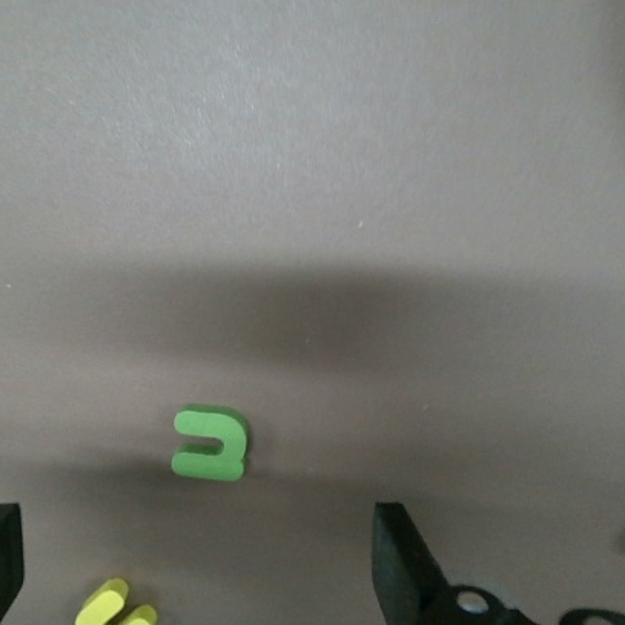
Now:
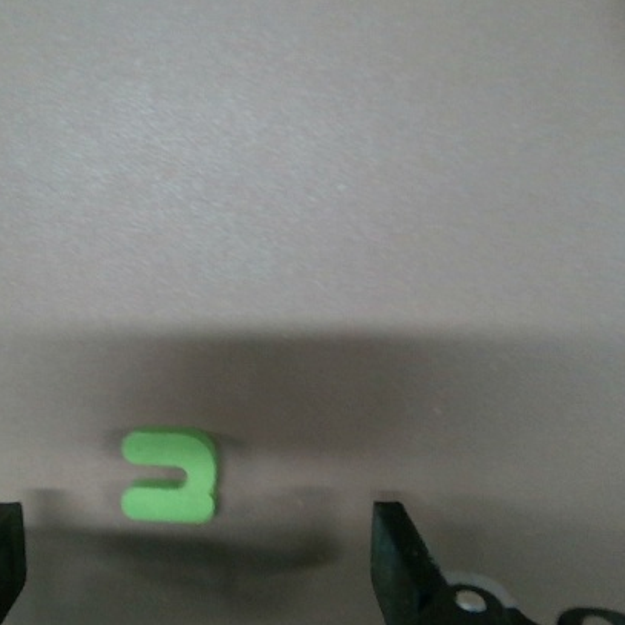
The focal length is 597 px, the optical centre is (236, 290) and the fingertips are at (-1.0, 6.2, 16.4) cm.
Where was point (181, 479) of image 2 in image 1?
[219, 447]
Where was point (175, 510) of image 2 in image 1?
[213, 471]
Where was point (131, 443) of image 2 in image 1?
[180, 418]
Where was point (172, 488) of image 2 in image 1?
[211, 454]
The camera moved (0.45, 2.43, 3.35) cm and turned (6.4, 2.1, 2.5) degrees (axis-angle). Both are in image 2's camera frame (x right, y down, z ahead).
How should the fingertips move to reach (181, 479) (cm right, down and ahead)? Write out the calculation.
Match in image 1: (219, 447)
Lens distortion: small
With the camera's turn undone = (219, 447) rotated by (-6.4, -2.1, -2.5) degrees = (205, 522)
Parallax in y = 522 - 479 = 43 px
Pixels from centre = 522 - 290 = 232 px
Depth = (focal length * move down - pixels from centre * move ahead) / parallax = (597 * 2.43 - 232 * 3.35) / 43 = (1450.71 - 777.2) / 43 = 673.51 / 43 = 15.7 cm
Right of the camera = (x - centre x) * depth / focal length = (181 - 236) * 15.7 / 597 = -1.4 cm
Down from the camera = (y - centre y) * depth / focal length = (479 - 290) * 15.7 / 597 = 5.0 cm
From the fingertips = (right, down, depth) - fingertips = (-1.4, 5.0, 15.7) - (-1.0, 6.2, 16.4) = (-0.4, -1.2, -0.7) cm
Between the fingers? maybe
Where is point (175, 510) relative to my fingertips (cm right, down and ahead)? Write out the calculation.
Match in image 1: (213, 471)
Lens distortion: small
With the camera's turn undone = (213, 471) rotated by (-6.4, -2.1, -2.5) degrees = (199, 548)
Parallax in y = 548 - 510 = 38 px
Pixels from centre = 548 - 290 = 258 px
Depth = (focal length * move down - pixels from centre * move ahead) / parallax = (597 * 2.43 - 258 * 3.35) / 38 = (1450.71 - 864.3) / 38 = 586.41 / 38 = 15.4 cm
Right of the camera = (x - centre x) * depth / focal length = (175 - 236) * 15.4 / 597 = -1.6 cm
Down from the camera = (y - centre y) * depth / focal length = (510 - 290) * 15.4 / 597 = 5.7 cm
From the fingertips = (right, down, depth) - fingertips = (-1.6, 5.7, 15.4) - (-1.0, 6.2, 16.4) = (-0.6, -0.5, -1.0) cm
Between the fingers? yes
